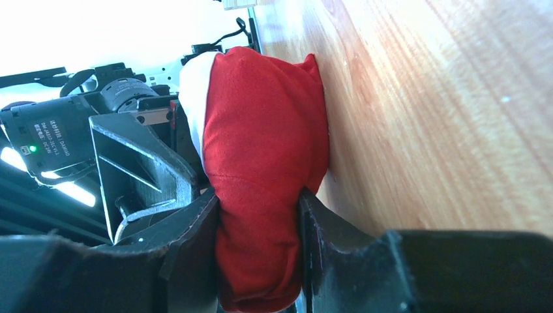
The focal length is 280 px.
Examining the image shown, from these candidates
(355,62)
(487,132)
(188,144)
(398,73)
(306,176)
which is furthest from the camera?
(188,144)

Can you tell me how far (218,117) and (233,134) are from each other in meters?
0.01

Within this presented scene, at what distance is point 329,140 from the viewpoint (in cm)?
13.3

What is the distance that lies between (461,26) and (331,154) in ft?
0.30

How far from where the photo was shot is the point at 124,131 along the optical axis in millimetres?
144

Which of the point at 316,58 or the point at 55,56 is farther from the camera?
the point at 55,56

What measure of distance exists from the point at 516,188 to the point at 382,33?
1.85 inches

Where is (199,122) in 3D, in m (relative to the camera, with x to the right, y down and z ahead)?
(-0.033, -0.015, 0.127)

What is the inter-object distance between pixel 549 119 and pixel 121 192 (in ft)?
0.66

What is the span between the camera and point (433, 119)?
5.2 centimetres

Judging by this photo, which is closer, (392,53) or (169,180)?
(392,53)

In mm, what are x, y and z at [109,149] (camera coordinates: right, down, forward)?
(-95, -3, 162)

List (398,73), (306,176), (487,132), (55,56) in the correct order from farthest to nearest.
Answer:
(55,56) → (306,176) → (398,73) → (487,132)

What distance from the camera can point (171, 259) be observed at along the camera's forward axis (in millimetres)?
72

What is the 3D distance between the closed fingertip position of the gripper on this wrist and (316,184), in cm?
3.1

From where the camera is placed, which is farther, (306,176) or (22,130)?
(22,130)

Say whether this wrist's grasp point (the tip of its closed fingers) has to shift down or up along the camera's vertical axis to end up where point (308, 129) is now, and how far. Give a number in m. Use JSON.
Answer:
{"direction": "up", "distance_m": 0.029}

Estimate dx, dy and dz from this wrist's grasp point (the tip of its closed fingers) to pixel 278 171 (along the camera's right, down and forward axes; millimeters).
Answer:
(8, -11, -34)

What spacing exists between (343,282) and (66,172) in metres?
0.27

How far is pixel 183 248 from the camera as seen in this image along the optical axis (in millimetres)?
80

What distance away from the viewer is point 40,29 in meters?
0.72

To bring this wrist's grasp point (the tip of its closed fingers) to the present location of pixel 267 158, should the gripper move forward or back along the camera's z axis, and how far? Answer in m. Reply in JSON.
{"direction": "back", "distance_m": 0.034}

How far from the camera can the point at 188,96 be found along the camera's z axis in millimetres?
134

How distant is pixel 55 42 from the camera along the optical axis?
741 millimetres

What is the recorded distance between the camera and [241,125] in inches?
4.68

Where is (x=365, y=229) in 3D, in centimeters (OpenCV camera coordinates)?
(3.1, 2.5, 9.4)

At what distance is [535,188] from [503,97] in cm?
1.2
